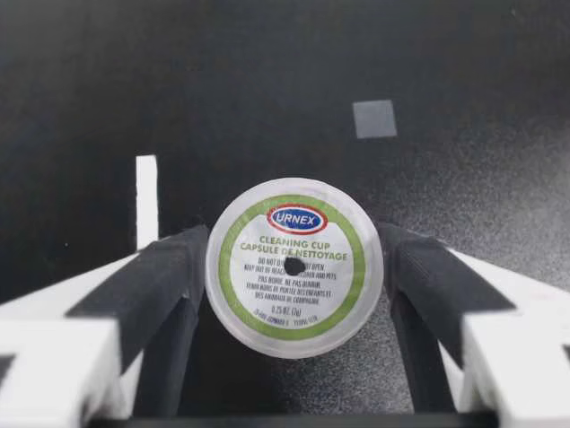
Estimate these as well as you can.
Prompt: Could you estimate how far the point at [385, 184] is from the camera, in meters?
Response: I'd estimate 0.264 meters.

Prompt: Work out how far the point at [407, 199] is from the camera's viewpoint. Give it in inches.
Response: Estimated at 10.3 inches.

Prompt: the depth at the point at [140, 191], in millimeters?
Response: Approximately 262 millimeters.

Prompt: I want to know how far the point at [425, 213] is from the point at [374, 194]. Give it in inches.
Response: About 1.0 inches.

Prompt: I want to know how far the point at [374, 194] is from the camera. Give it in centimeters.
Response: 26.3 centimeters, roughly.

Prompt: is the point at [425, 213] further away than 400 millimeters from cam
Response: no

